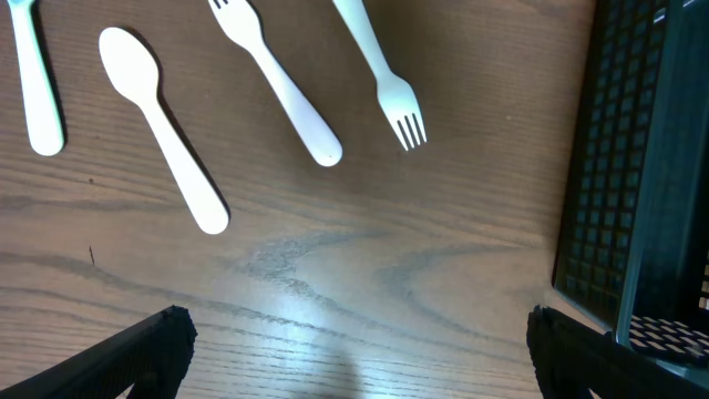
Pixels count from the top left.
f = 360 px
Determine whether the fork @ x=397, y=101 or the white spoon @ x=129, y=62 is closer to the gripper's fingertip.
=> fork
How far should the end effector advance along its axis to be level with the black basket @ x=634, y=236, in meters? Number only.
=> 0.10
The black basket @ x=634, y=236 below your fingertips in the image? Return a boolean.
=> false
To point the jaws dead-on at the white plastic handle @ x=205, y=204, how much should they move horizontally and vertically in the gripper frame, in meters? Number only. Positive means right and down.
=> -0.11, +0.05
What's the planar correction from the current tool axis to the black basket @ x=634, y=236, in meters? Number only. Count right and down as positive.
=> +0.15, +0.03
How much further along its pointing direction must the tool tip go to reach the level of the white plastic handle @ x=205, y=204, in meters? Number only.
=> 0.16
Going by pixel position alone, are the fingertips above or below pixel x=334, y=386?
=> above
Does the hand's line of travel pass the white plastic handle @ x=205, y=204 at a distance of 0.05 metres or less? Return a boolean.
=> false
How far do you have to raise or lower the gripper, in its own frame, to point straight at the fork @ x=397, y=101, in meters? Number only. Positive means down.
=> -0.02
